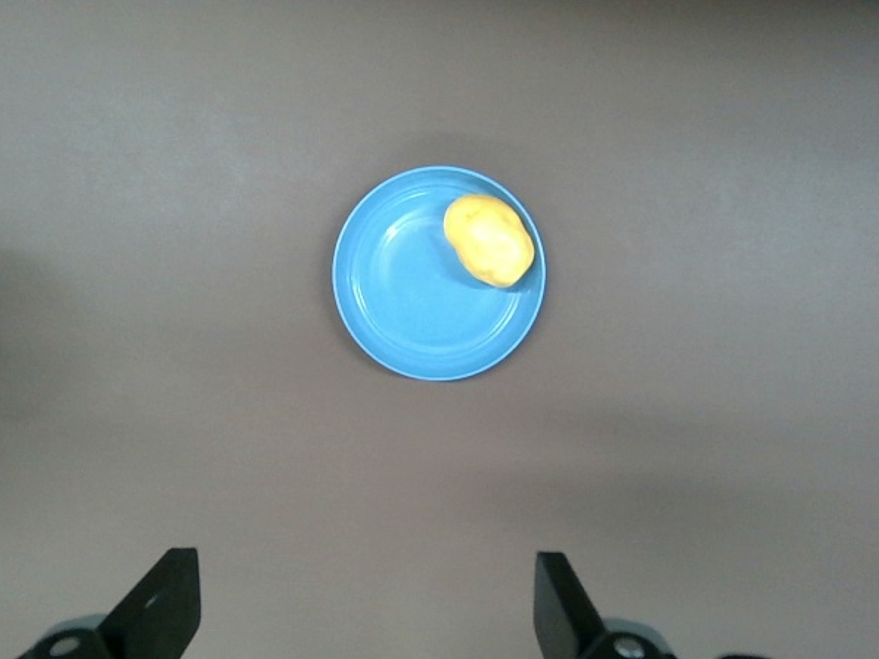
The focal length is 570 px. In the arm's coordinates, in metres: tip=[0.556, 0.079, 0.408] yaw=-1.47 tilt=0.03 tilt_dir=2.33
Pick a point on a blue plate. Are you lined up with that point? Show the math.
Blue plate: at (431, 323)
Going straight down, the gripper lands at: (405, 362)
Gap right in the image ≈ 0.025 m
Gap up in the image ≈ 0.037 m
Image right, in the arm's axes = (cos(yaw), sin(yaw)) = (cos(-1.47), sin(-1.47)) = (0.101, -0.995)
Image up, in the arm's axes = (-sin(yaw), cos(yaw)) = (0.995, 0.101)
Move = gap right * image right + gap up * image up = 0.025 * (0.101, -0.995) + 0.037 * (0.995, 0.101) = (0.039, -0.021) m
Goal = tip + move = (0.556, 0.079) + (0.039, -0.021) = (0.595, 0.058) m
Length of the move = sqrt(0.039^2 + (-0.021)^2) = 0.044 m
Lined up (within 0.02 m)? 0.044 >= 0.02, so no
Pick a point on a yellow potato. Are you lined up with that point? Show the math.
Yellow potato: at (490, 239)
Going straight down, the gripper lands at: (405, 362)
Gap right in the image ≈ 0.077 m
Gap up in the image ≈ 0.113 m
Image right, in the arm's axes = (cos(yaw), sin(yaw)) = (cos(-1.47), sin(-1.47)) = (0.101, -0.995)
Image up, in the arm's axes = (-sin(yaw), cos(yaw)) = (0.995, 0.101)
Move = gap right * image right + gap up * image up = 0.077 * (0.101, -0.995) + 0.113 * (0.995, 0.101) = (0.120, -0.065) m
Goal = tip + move = (0.556, 0.079) + (0.120, -0.065) = (0.676, 0.014) m
Length of the move = sqrt(0.120^2 + (-0.065)^2) = 0.136 m
Lined up (within 0.02 m)? 0.136 >= 0.02, so no
